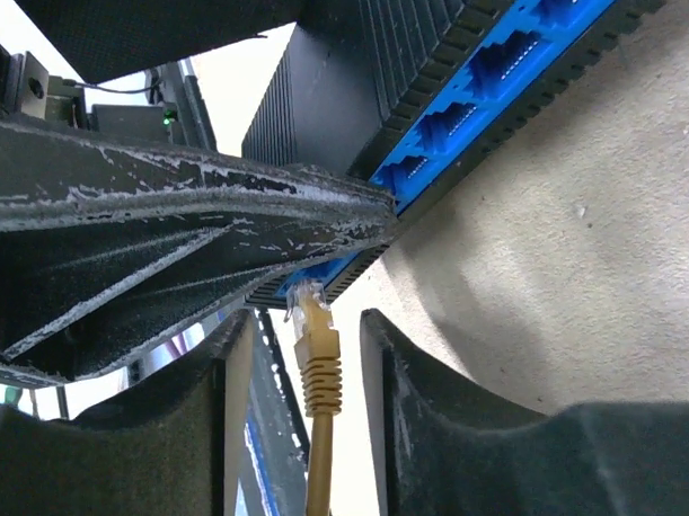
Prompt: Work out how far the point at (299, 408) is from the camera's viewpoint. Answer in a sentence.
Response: The point at (299, 408) is at a depth of 25.0 cm.

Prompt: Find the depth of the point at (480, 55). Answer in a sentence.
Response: The range from the camera to the point at (480, 55) is 8.2 cm.

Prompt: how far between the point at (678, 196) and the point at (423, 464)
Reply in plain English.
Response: Straight-line distance, the point at (678, 196) to the point at (423, 464): 6.9 cm.

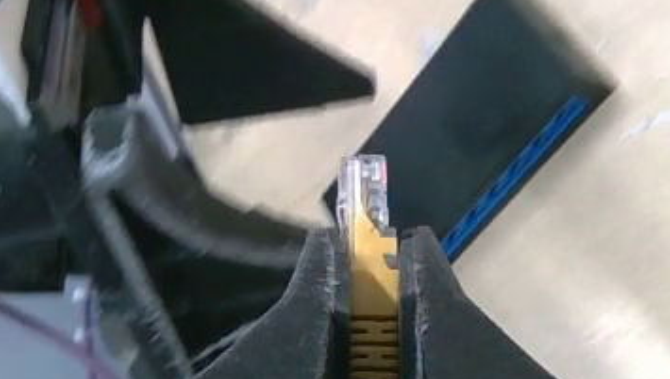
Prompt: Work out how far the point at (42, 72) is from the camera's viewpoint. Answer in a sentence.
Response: The point at (42, 72) is at a depth of 20.3 cm.

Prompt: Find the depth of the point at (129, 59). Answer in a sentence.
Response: The range from the camera to the point at (129, 59) is 24.8 cm.

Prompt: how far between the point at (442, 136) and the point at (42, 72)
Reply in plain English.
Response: Straight-line distance, the point at (442, 136) to the point at (42, 72): 19.2 cm.

